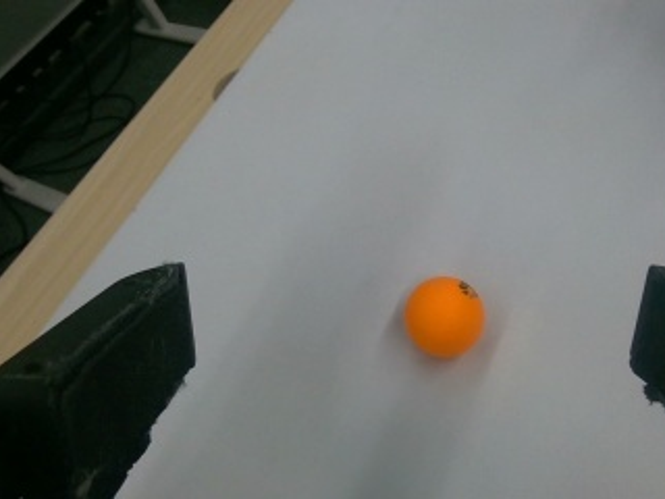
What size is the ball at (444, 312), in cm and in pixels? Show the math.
Actual size ≈ 3.9 cm
Edges: (444, 277), (444, 358)
Size in the image = 358 - 277 = 81 px
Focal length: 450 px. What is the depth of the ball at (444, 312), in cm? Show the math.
Distance from the camera = focal length * actual size / size in the image = 450 * 3.9 / 81 = 21.7 cm
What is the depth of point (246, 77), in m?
0.39
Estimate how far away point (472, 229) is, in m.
0.28
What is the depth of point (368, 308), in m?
0.27
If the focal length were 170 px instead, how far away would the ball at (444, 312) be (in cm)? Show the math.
Distance from the camera = focal length * actual size / size in the image = 170 * 3.9 / 81 = 8.2 cm
